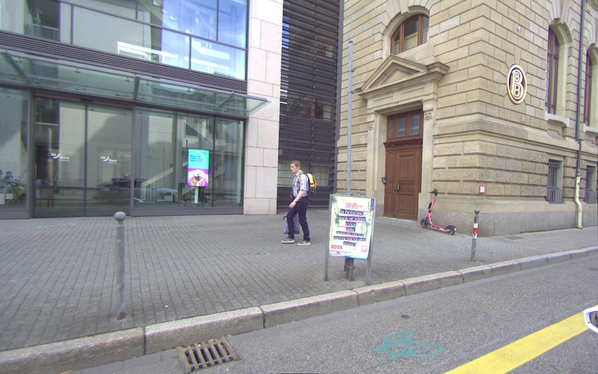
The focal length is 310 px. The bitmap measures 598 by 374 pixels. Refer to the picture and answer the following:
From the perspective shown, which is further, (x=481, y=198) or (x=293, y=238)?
(x=481, y=198)

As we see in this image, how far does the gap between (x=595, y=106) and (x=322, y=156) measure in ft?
41.9

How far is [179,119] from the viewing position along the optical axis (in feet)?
93.8

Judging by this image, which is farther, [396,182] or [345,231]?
[396,182]

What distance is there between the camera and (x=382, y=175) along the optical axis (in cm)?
1240

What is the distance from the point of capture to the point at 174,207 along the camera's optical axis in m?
10.0

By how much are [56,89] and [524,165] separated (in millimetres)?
14673

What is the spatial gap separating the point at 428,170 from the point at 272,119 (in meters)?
5.76

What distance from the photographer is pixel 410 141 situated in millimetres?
11409

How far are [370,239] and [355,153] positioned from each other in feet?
20.4

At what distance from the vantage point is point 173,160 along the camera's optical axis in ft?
93.8

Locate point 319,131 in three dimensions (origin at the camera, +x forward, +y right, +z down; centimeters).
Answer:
(1377, 83, -250)

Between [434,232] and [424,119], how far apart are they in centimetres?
382

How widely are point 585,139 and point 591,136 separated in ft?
2.37

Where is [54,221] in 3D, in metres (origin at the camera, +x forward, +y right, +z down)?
(7.55, -6.08, 0.77)

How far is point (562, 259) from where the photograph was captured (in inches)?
277

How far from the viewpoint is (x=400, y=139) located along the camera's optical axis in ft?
38.1

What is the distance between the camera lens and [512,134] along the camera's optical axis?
391 inches

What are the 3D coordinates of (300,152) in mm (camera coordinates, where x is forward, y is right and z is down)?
(13309, -37, -1518)

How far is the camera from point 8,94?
823 inches

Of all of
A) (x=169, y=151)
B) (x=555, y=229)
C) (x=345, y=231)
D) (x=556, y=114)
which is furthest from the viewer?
(x=169, y=151)

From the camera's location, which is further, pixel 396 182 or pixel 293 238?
pixel 396 182

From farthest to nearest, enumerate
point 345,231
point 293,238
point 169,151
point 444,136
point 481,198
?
point 169,151 > point 444,136 > point 481,198 > point 293,238 > point 345,231
